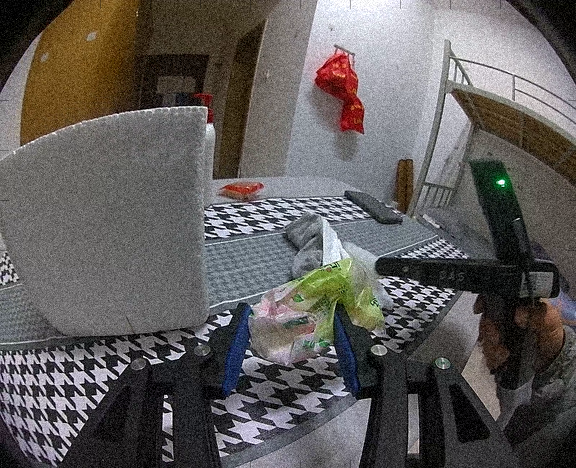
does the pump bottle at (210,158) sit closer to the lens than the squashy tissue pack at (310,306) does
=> No.
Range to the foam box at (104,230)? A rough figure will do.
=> About 94 mm.
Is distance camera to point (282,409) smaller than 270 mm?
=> Yes.
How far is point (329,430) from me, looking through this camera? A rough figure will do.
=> About 112 mm.
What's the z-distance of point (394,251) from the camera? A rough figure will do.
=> About 343 mm.
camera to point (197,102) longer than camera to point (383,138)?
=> Yes.
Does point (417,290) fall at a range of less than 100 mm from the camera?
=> No.
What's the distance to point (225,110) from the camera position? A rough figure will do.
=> About 2275 mm.
